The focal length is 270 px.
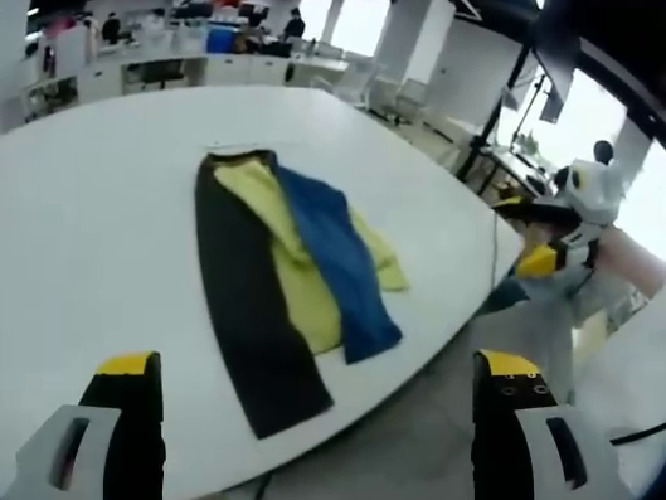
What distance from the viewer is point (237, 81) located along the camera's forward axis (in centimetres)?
197.9

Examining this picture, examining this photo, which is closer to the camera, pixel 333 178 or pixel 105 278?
pixel 105 278

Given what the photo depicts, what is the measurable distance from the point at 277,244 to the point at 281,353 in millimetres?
162

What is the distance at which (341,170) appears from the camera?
60.8 centimetres

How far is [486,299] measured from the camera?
0.448 meters

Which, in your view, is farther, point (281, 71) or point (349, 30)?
point (349, 30)

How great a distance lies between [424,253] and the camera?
1.565 ft

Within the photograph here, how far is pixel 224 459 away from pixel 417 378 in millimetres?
255

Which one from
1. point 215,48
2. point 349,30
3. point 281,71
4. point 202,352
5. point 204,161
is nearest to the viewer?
point 202,352

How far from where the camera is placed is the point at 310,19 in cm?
555.7

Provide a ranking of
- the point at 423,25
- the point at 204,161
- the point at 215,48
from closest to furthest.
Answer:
the point at 204,161, the point at 215,48, the point at 423,25

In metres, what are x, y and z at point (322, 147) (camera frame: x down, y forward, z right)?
(-0.270, 0.674, -0.024)

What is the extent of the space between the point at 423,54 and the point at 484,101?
1.426m

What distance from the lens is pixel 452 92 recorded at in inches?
163.12

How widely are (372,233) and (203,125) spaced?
0.537 meters

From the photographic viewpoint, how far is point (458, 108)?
4.201 m

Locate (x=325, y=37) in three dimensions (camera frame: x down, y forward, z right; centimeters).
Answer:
(-607.0, 586.8, -9.9)

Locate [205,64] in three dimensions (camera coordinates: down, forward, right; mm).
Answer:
(-1622, 1726, -1086)

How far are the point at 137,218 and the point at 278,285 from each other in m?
0.253

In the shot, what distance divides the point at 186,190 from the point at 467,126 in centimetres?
263.3

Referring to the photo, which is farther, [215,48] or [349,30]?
[349,30]

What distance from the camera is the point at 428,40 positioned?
3.152 m

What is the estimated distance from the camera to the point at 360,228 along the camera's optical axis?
1.522ft
